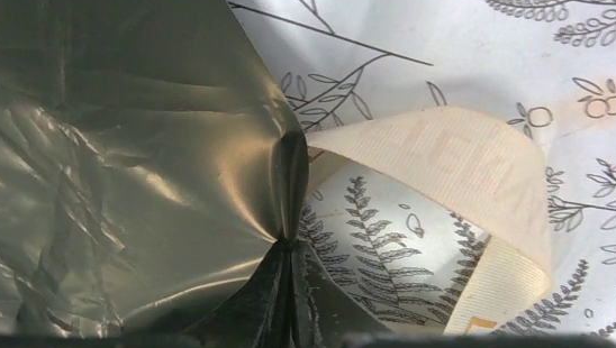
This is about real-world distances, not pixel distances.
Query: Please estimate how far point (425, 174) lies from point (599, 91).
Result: 46 mm.
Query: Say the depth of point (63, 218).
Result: 191 mm.
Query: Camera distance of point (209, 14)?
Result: 129 mm.
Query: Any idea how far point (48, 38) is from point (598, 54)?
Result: 151 mm.
